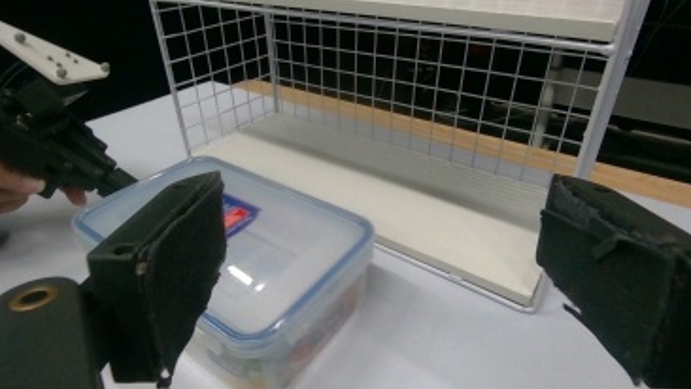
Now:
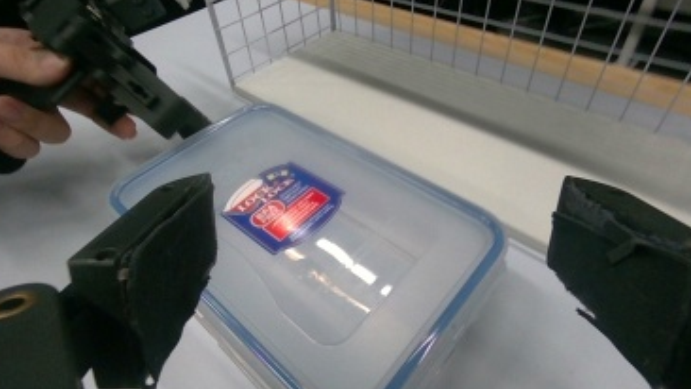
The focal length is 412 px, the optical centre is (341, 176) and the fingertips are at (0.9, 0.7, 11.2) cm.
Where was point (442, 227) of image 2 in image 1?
[325, 229]
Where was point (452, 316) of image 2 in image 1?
[322, 285]
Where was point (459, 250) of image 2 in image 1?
[336, 244]
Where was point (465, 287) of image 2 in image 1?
[335, 267]
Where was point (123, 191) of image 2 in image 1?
[87, 218]
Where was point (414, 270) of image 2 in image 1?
[295, 262]
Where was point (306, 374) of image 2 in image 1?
[226, 318]
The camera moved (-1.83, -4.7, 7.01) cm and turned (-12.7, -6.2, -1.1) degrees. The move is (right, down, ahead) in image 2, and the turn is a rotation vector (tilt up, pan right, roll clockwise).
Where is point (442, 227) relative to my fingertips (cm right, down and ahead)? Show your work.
Match in image 1: (325, 229)
Lens distortion: small
Without the rotation = (325, 229) rotated by (12.7, 6.2, 1.1) degrees = (370, 137)
Shift in y = 137 - 227 = -90 px
Pixels from centre = 137 - 176 = -39 px
Depth = (focal length · move down - pixels from centre · move ahead) / shift = (412 · (-4.7) - (-39) · 7.01) / (-90) = (-1936.4 - (-273.39)) / (-90) = -1663.01 / (-90) = 18.5 cm
Right of the camera = (x - centre x) · depth / focal length = (442 - 341) · 18.5 / 412 = 4.5 cm
Down from the camera = (y - centre y) · depth / focal length = (227 - 176) · 18.5 / 412 = 2.3 cm
Offset = (right, down, depth) - fingertips = (4.5, 2.3, 18.5) - (0.9, 0.7, 11.2) = (3.6, 1.6, 7.3) cm
Would the fingertips close on that exact spot? no
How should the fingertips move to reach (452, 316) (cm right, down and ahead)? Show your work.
Match in image 1: (322, 285)
Lens distortion: small
Without the rotation = (322, 285) rotated by (12.7, 6.2, 1.1) degrees = (366, 191)
Shift in y = 191 - 316 = -125 px
Pixels from centre = 191 - 176 = 15 px
Depth = (focal length · move down - pixels from centre · move ahead) / shift = (412 · (-4.7) - 15 · 7.01) / (-125) = (-1936.4 - 105.15) / (-125) = -2041.55 / (-125) = 16.3 cm
Right of the camera = (x - centre x) · depth / focal length = (452 - 341) · 16.3 / 412 = 4.4 cm
Down from the camera = (y - centre y) · depth / focal length = (316 - 176) · 16.3 / 412 = 5.5 cm
Offset = (right, down, depth) - fingertips = (4.4, 5.5, 16.3) - (0.9, 0.7, 11.2) = (3.5, 4.8, 5.1) cm
Would the fingertips close on that exact spot? no
